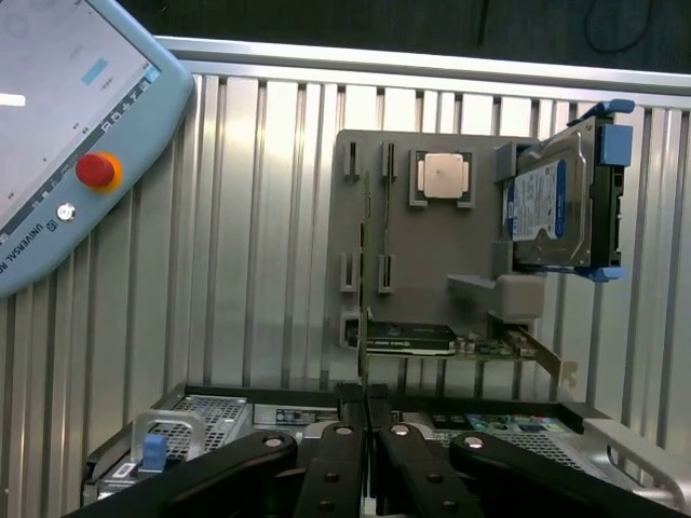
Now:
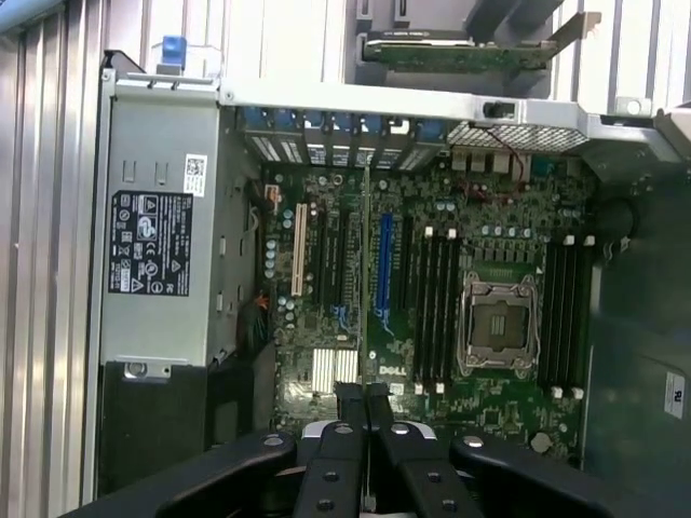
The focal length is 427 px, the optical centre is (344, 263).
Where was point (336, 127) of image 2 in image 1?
hidden
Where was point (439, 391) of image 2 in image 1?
out of view
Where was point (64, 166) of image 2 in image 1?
[53, 418]
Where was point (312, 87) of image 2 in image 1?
hidden
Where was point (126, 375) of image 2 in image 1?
out of view
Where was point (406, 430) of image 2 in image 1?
on the gripper
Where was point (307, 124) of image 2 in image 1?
hidden
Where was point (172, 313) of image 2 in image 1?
out of view
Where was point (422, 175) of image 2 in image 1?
hidden
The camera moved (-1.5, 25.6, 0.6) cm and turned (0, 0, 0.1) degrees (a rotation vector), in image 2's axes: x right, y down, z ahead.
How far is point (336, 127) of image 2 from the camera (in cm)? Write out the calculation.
In image 1: hidden, so can't triangulate
Estimated depth ≈ 29.8 cm
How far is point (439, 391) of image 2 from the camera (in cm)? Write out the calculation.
In image 1: out of view, so can't triangulate
Estimated depth ≈ 40.0 cm
